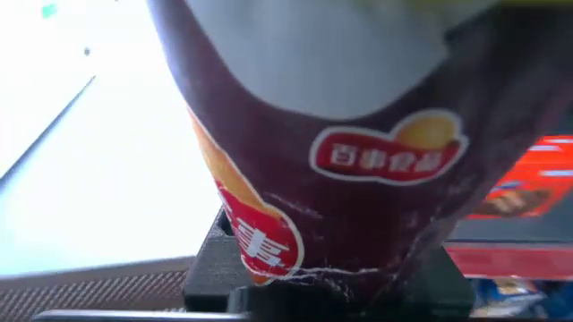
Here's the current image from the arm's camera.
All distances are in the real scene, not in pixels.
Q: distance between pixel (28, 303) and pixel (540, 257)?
roughly 61.3 cm
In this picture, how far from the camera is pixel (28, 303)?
roughly 36.9 cm
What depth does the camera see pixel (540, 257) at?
roughly 32.4 cm
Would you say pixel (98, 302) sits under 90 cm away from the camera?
yep
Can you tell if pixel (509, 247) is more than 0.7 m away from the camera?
nope
